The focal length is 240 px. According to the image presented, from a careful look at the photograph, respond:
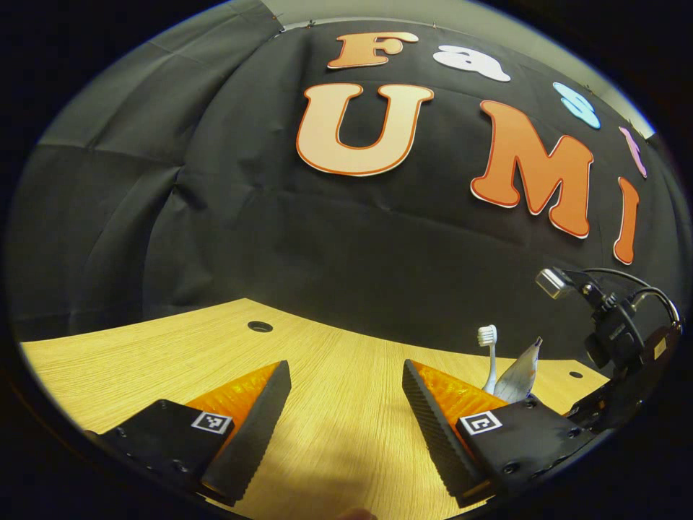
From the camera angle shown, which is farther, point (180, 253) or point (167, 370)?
point (180, 253)

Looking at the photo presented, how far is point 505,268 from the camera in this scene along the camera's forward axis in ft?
1.48

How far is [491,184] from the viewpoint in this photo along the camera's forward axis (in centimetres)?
42.8

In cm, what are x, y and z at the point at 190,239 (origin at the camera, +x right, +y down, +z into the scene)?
(-43.7, -6.8, 54.0)

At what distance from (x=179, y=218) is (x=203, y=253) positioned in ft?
0.46

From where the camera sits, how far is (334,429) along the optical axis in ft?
0.68

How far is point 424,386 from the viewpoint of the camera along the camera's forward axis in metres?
0.10

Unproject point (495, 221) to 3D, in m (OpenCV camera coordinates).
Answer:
(0.340, -0.102, 0.443)

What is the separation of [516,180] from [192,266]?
0.89 m

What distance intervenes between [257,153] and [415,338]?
674 mm

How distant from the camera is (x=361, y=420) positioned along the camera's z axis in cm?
23.2

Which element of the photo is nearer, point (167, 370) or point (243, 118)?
point (167, 370)

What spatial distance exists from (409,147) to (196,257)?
638mm

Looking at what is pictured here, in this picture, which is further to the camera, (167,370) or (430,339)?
(430,339)

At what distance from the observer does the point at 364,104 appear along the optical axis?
0.47m

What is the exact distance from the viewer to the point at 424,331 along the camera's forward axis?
50.7cm

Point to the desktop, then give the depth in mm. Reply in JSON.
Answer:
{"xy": [173, 354], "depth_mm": 260}

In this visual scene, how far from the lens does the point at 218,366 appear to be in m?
0.28
